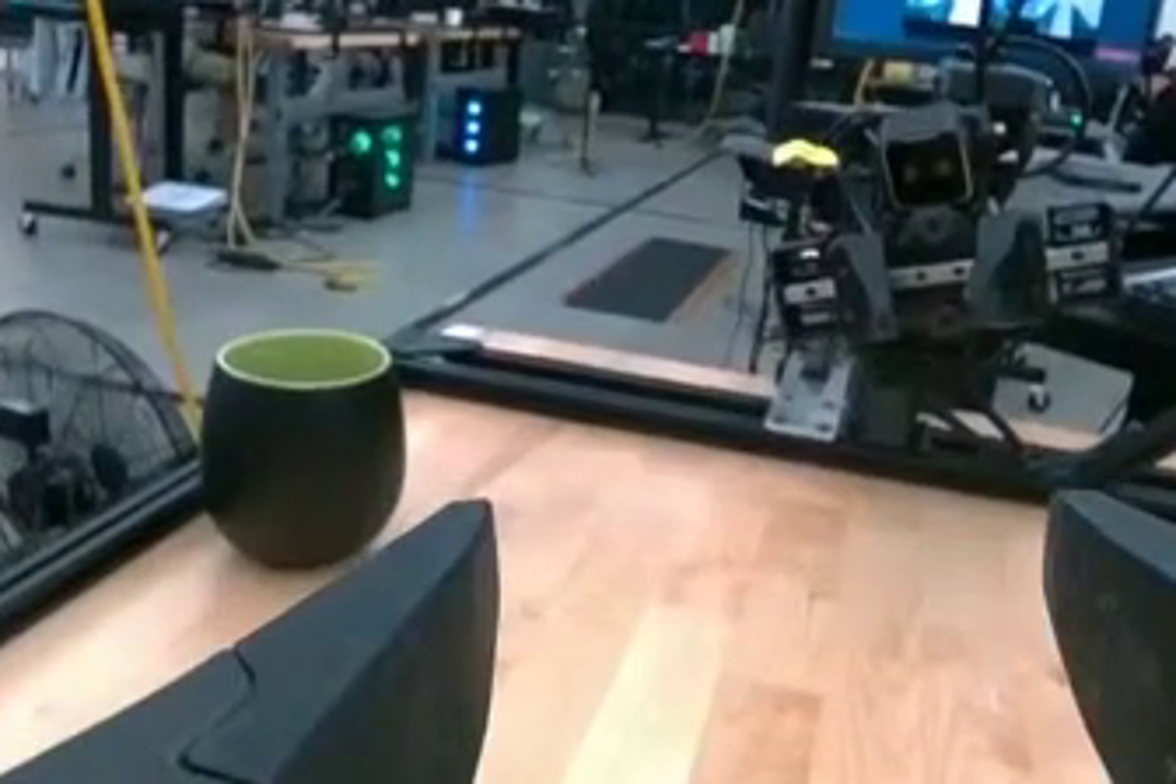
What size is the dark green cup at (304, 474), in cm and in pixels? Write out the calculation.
Real size: about 12.3 cm
Edges: (304, 330), (304, 568)
Size in the image = 568 - 330 = 238 px
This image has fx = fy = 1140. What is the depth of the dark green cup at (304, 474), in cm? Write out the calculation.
Depth = focal length * real size / size in the image = 1140 * 12.3 / 238 = 58.9 cm
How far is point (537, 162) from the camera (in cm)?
607.2
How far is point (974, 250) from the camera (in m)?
0.608
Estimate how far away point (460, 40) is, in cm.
552.3
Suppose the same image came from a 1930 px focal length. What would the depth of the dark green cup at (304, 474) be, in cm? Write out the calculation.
Depth = focal length * real size / size in the image = 1930 * 12.3 / 238 = 99.7 cm
